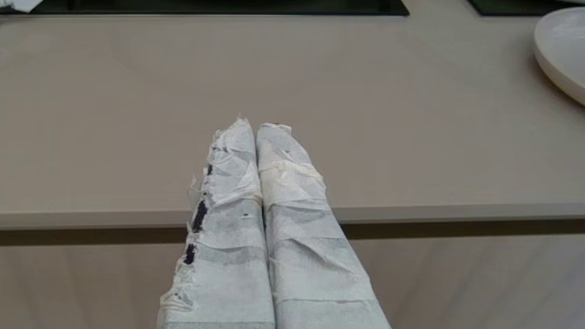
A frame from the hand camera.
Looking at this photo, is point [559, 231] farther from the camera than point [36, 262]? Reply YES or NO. YES
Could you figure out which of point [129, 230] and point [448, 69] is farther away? point [448, 69]
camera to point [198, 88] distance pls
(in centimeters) 45.3
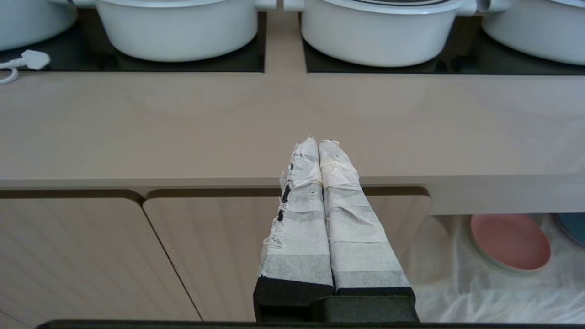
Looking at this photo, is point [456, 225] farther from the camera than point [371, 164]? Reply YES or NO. YES
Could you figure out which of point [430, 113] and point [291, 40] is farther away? point [291, 40]
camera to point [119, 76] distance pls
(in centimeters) 53.3
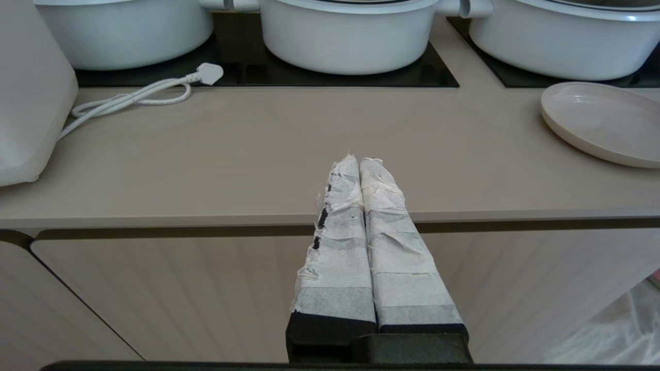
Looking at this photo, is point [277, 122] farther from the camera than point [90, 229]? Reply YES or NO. YES
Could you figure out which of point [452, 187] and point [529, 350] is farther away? point [529, 350]
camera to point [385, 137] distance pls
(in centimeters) 46.1
